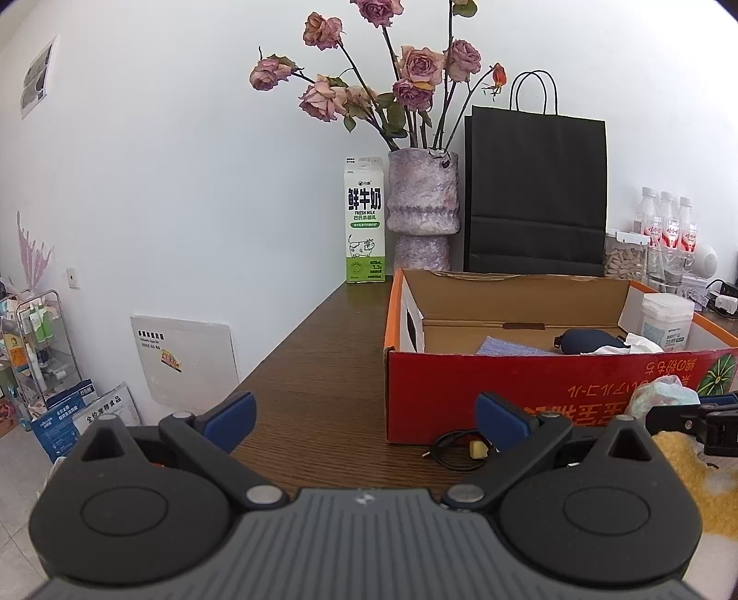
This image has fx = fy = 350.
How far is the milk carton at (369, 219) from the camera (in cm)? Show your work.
Actual span ~ 6.8 cm
Endpoints: (346, 220), (384, 219)
Apparent span = sqrt((384 - 346)**2 + (220 - 219)**2) = 38 px
Distance = focal length * actual span / apparent span = 350 * 6.8 / 38 = 62.6 cm
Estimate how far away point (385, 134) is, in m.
0.519
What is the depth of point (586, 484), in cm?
5.4
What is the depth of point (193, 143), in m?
0.723
